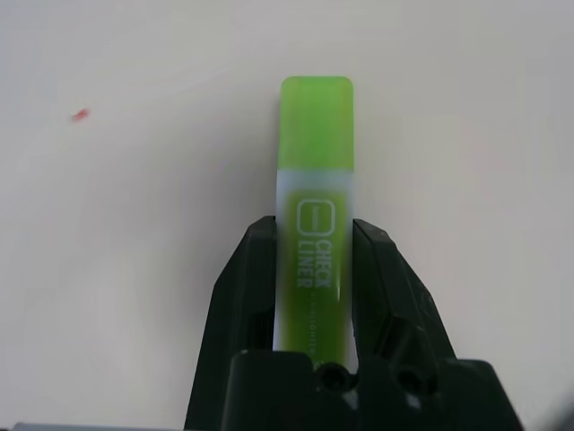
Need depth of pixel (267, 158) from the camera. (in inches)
5.3 in

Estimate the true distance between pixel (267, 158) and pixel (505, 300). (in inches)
4.0 in

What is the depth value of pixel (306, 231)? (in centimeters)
10.6 cm

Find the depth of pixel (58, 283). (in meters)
0.134 m

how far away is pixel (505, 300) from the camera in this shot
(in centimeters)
12.5 cm

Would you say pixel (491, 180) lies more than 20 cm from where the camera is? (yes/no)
no

